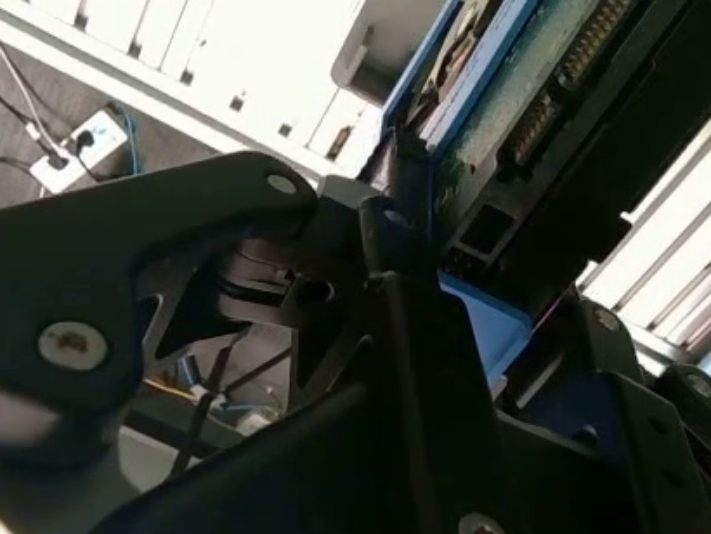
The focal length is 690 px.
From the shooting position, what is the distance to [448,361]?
85 mm

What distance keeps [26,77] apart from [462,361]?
1.548 m

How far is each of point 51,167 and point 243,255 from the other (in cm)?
154.7

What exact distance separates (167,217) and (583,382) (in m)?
0.068

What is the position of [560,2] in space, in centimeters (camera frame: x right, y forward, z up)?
(3.7, 12.1, 4.8)

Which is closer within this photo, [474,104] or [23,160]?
[474,104]

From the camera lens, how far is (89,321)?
75 millimetres

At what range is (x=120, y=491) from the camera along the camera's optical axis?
0.230 feet

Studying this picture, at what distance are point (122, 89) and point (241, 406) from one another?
1388 millimetres

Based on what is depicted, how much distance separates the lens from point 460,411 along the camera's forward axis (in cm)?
7.8

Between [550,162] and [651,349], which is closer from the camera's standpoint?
[550,162]

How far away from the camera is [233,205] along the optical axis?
101mm

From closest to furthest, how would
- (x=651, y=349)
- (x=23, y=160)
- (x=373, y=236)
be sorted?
(x=373, y=236) → (x=651, y=349) → (x=23, y=160)

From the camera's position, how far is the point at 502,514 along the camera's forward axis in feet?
0.223

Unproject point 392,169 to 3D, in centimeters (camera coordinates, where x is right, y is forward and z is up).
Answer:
(0.8, 14.5, 2.1)

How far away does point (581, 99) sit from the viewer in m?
0.110

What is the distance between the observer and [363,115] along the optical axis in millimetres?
514

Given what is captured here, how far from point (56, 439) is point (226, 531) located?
0.018 metres

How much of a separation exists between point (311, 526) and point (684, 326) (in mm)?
601

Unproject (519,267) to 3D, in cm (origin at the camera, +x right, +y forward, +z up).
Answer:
(3.0, 12.6, 0.0)

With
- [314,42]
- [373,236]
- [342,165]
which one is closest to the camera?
[373,236]

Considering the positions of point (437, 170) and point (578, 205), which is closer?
point (578, 205)

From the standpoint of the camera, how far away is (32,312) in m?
0.073
